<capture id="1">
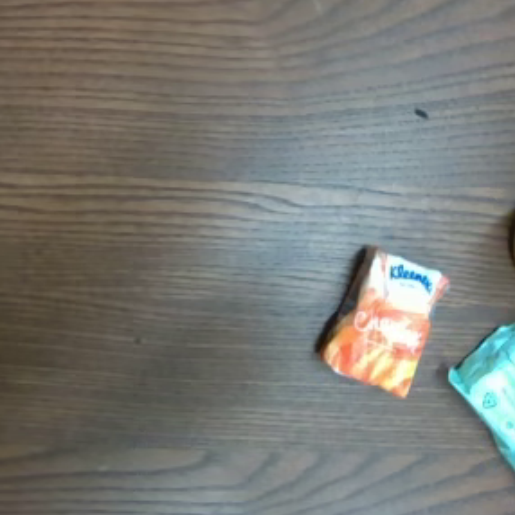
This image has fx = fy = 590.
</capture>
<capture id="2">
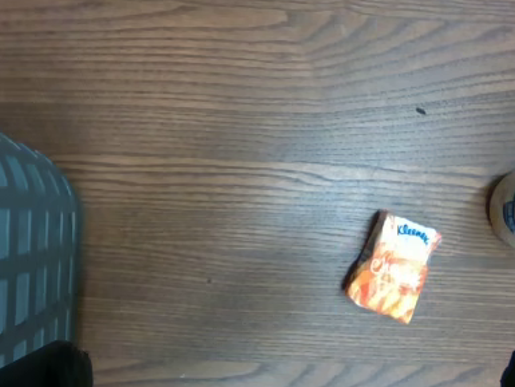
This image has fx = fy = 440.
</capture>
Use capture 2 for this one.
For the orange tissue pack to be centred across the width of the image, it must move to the left.
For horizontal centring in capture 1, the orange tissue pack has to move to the left.
